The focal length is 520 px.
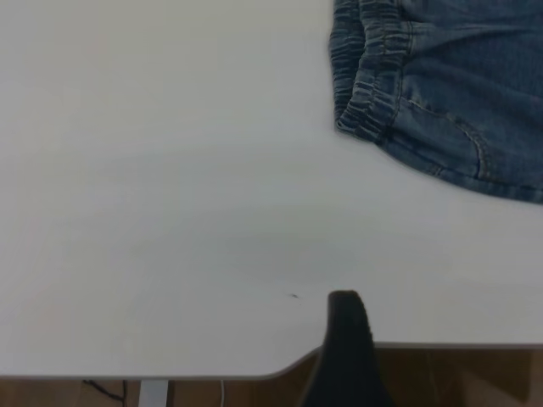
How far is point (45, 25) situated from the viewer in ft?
1.783

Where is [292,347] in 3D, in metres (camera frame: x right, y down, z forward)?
(0.011, 0.098, 0.369)

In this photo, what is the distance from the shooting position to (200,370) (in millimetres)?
362

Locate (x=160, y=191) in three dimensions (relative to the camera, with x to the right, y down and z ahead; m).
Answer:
(-0.099, -0.016, 0.441)

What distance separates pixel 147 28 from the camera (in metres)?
0.540

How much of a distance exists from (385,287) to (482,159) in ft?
0.466

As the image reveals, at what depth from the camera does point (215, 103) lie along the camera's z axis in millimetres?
490

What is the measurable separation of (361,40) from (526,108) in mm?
159

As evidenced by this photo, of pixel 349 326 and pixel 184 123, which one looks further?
pixel 184 123

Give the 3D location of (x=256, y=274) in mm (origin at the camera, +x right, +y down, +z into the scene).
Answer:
(-16, 50, 400)

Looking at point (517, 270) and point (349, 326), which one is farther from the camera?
point (517, 270)

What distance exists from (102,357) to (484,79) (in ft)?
1.276

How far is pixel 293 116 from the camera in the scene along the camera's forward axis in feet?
1.580

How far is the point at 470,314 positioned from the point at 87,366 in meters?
0.275

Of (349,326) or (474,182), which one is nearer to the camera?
(349,326)

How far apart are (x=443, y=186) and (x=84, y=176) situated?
1.000 feet

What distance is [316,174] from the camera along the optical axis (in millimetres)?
448

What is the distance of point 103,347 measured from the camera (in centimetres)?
37.3

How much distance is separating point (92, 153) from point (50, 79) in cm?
10.4

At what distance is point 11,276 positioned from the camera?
404 millimetres

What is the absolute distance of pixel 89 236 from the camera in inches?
16.51
